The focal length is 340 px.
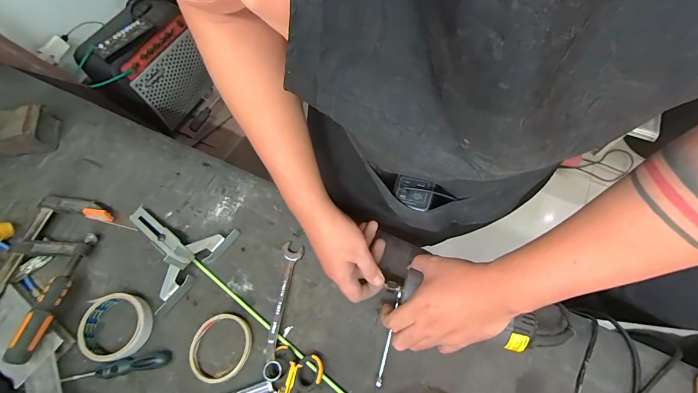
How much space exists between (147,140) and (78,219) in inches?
6.91

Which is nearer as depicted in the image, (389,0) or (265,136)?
(389,0)

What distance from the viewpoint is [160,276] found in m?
0.51

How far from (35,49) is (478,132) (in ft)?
3.61

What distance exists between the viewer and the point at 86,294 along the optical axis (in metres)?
0.51

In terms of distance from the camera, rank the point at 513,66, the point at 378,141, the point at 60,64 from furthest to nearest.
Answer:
the point at 60,64, the point at 378,141, the point at 513,66

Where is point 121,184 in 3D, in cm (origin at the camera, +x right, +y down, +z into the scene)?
(-40.3, -2.2, 59.8)

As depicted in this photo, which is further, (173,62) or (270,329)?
(173,62)

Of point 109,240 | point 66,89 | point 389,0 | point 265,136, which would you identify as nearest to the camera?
point 389,0

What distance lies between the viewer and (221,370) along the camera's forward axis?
1.536 feet

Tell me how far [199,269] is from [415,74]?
456 mm

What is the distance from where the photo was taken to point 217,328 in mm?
487

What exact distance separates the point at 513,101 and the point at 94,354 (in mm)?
584

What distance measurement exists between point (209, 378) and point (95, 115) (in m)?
0.54

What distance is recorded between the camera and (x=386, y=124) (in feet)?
0.82

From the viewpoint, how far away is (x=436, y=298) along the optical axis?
15.81 inches

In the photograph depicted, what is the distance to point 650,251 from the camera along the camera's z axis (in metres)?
0.28

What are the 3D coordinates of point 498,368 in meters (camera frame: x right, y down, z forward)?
(0.205, 0.235, 0.461)

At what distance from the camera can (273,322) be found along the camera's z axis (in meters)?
0.48

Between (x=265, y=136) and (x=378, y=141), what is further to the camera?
(x=265, y=136)

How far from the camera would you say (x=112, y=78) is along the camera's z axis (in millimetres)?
874

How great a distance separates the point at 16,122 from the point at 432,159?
2.374 feet

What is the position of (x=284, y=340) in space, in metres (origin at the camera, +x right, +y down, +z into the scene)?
(-0.090, 0.202, 0.472)
